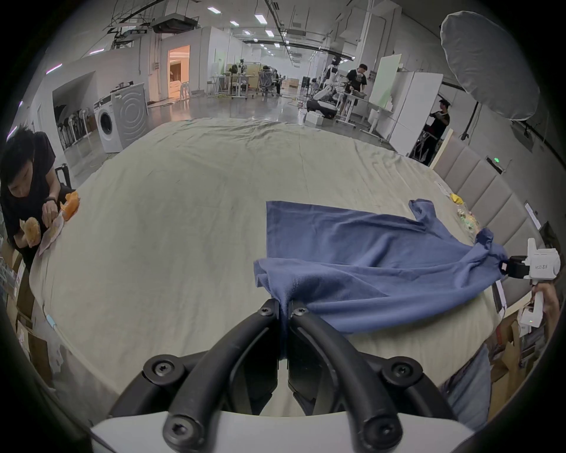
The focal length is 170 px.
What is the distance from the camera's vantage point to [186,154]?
1.591ft

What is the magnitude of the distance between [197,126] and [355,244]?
894 millimetres

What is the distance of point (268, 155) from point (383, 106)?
12.487 ft

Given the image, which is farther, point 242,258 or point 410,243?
point 410,243

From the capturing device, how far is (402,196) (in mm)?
511

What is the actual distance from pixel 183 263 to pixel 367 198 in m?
0.484

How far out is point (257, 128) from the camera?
71.5 centimetres

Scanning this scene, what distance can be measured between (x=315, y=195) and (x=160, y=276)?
0.378 m

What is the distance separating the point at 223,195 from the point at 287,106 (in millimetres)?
4459

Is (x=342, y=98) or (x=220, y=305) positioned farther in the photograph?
(x=342, y=98)

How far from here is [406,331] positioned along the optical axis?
21.4cm

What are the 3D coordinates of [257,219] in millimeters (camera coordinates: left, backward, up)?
(51, -334, 15)

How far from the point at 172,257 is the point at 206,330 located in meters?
0.140

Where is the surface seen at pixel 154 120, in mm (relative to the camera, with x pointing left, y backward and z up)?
(2980, -2584, 2465)

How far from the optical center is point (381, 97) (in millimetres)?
2597

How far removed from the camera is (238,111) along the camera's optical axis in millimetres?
2888

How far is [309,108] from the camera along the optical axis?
10.303ft

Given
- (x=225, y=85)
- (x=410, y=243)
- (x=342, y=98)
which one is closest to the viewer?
(x=410, y=243)

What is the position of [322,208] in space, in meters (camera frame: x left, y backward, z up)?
(-0.087, -0.367, 0.042)

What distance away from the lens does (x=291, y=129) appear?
0.760m

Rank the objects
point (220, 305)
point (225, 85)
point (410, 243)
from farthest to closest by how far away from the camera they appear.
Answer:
point (225, 85) → point (410, 243) → point (220, 305)

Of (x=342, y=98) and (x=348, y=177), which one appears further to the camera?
(x=342, y=98)

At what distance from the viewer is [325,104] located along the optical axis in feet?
10.001
